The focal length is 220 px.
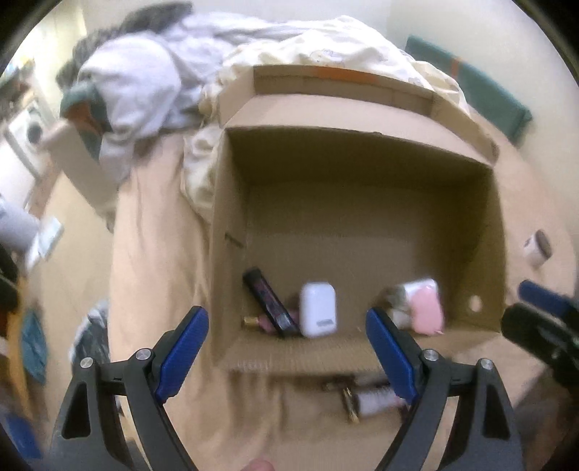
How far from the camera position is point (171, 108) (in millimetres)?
362

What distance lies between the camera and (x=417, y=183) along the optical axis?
0.757 ft

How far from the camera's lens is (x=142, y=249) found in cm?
26.4

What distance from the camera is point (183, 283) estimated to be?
244 mm

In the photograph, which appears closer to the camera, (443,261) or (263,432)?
(263,432)

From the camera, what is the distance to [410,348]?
7.2 centimetres

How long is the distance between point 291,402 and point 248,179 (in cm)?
24.5

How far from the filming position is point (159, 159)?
35.2 cm

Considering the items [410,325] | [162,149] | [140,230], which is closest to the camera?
[410,325]

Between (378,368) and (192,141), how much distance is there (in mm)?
371

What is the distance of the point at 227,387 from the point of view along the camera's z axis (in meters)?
0.19

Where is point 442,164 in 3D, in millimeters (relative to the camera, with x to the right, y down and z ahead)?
(156, -82, 172)

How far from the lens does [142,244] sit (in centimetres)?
26.7

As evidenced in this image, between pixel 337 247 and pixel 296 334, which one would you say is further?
pixel 337 247

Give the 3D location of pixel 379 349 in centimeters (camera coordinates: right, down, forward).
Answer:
(4.2, 4.6, 8.7)

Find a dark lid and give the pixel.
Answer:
[538,248]

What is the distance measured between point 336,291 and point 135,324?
0.810 ft

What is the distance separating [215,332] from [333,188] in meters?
0.20
